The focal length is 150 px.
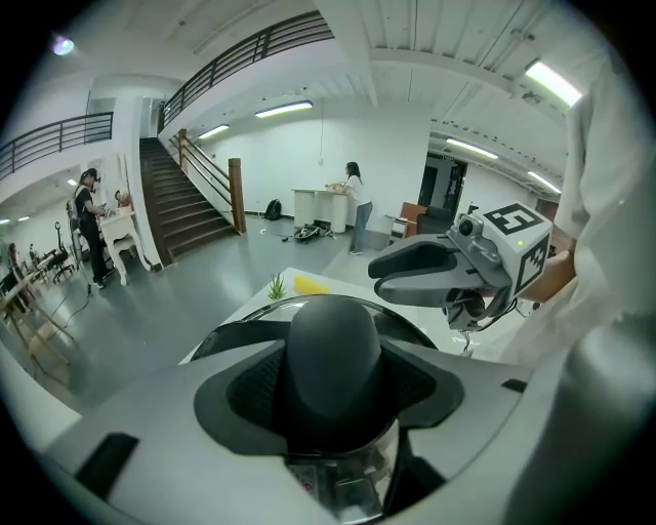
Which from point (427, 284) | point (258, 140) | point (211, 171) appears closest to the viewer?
point (427, 284)

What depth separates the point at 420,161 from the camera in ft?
7.197

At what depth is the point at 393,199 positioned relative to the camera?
2.639 m

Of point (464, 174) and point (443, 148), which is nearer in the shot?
point (443, 148)

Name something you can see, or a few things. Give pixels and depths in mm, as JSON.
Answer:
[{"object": "black knob", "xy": [333, 354], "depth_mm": 88}]

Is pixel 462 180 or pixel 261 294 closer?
pixel 261 294

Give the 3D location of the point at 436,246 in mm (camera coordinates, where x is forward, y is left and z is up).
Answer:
(159, -121, 21)

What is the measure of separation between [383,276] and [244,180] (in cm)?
462.9

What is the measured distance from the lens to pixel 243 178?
11.378ft

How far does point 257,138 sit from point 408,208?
146.09 inches

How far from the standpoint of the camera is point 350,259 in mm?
2513

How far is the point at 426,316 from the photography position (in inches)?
62.01

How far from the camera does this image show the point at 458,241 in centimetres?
15.0

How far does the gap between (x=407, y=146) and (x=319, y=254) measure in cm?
244.6

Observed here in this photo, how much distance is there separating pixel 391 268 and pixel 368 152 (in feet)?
10.166

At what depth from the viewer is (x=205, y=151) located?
11.322 ft

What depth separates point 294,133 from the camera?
262.5 centimetres

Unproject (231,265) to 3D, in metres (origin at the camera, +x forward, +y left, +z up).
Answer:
(1.657, 1.183, -0.006)
